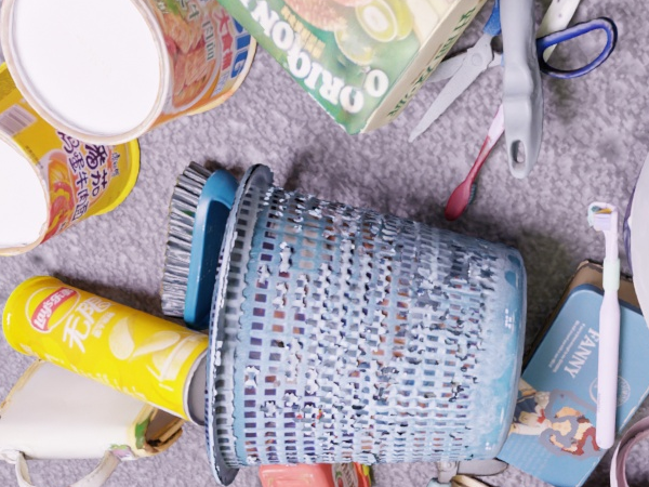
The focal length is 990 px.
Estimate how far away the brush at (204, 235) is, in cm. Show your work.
Edge pixels: (223, 169), (190, 327)
Physical span across the view: about 12.7 cm
Span in pixels = sqrt((223 - 190)^2 + (327 - 169)^2) = 161 px
Distance from the camera = focal length * physical span / span in pixels = 990 * 12.7 / 161 = 78.1 cm
